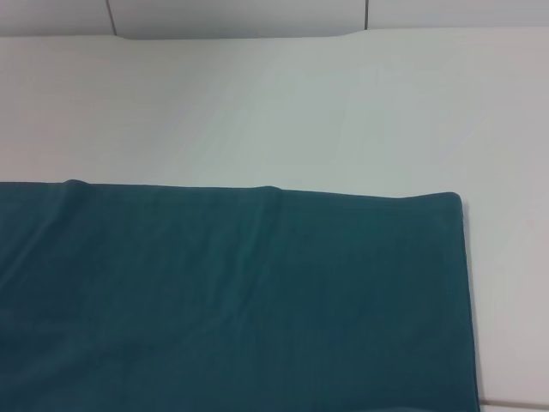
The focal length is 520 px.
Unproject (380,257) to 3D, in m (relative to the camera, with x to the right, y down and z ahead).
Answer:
(0.076, 0.037, 0.393)

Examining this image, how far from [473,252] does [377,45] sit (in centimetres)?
42.3

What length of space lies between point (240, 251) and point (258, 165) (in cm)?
12.3

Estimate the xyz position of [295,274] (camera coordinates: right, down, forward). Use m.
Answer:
(0.012, 0.049, 0.385)

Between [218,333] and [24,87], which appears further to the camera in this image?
[24,87]

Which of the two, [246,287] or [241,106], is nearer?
[246,287]

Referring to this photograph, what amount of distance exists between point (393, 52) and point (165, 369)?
53.4cm

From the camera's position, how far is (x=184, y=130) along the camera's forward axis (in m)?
0.573

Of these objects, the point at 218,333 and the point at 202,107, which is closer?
the point at 218,333

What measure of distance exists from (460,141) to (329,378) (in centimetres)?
29.9

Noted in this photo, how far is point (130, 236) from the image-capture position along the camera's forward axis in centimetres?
43.4

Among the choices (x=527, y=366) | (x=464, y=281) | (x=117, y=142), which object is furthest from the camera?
(x=117, y=142)

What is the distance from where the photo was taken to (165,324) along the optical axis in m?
0.357

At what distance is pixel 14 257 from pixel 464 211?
368 mm

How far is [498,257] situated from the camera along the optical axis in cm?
38.5

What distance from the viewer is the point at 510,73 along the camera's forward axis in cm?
62.6

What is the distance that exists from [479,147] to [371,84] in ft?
0.572

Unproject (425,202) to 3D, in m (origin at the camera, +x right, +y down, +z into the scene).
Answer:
(0.124, -0.005, 0.441)

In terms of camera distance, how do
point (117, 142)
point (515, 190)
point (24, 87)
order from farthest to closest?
point (24, 87) > point (117, 142) > point (515, 190)

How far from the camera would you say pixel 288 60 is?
70.8 centimetres

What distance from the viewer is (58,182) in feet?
1.663

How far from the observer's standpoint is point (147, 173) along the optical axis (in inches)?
20.01

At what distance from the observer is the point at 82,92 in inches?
26.36
